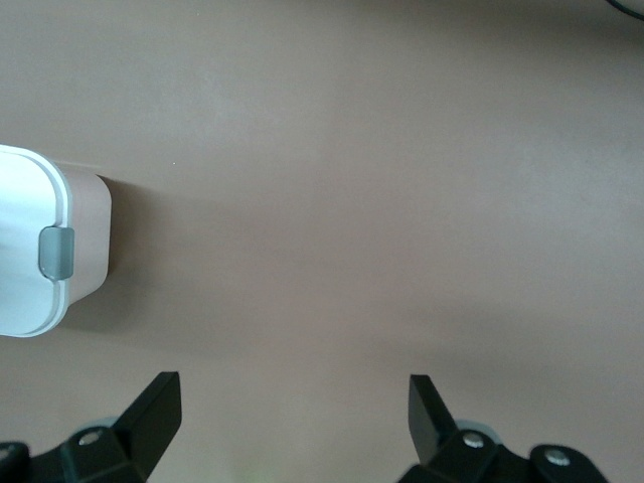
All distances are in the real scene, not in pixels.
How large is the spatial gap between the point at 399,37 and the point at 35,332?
0.633m

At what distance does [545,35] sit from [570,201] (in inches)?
9.46

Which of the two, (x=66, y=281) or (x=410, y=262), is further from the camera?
(x=410, y=262)

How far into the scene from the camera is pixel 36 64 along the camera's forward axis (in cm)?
58.5

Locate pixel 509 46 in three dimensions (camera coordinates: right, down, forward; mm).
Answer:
(264, -280, 550)

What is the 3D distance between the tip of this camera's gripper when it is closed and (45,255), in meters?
0.448

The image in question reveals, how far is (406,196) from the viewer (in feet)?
1.931

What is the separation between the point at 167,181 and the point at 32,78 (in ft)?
0.835

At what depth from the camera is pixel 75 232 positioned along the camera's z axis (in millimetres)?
493

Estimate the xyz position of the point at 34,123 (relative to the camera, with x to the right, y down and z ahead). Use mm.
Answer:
(-449, -186, 598)

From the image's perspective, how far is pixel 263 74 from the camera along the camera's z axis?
0.571 meters

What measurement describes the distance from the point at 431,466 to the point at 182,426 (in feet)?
2.257

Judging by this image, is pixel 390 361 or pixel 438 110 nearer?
pixel 438 110

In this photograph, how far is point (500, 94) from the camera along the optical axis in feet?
1.838

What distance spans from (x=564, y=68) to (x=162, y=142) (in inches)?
23.60

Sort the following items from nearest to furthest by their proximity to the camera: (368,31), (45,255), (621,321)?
(45,255)
(368,31)
(621,321)

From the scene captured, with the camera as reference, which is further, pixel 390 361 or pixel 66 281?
pixel 390 361

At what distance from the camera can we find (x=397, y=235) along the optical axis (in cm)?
59.8

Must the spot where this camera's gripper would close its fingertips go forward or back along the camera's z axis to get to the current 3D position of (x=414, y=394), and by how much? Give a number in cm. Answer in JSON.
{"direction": "back", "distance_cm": 2.5}

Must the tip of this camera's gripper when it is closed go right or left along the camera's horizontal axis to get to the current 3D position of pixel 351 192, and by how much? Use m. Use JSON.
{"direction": "right", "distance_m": 0.052}

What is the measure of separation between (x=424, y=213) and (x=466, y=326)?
0.193 meters

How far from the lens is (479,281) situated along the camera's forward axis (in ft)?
1.977

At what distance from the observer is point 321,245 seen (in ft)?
1.987

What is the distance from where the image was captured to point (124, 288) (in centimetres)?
63.1

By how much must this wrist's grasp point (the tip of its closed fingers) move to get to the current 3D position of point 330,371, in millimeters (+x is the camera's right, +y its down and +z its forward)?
(21, 151, 473)

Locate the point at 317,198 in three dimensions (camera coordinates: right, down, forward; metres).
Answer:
(-0.011, -0.068, 0.595)

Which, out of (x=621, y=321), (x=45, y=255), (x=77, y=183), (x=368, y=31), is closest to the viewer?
(x=45, y=255)
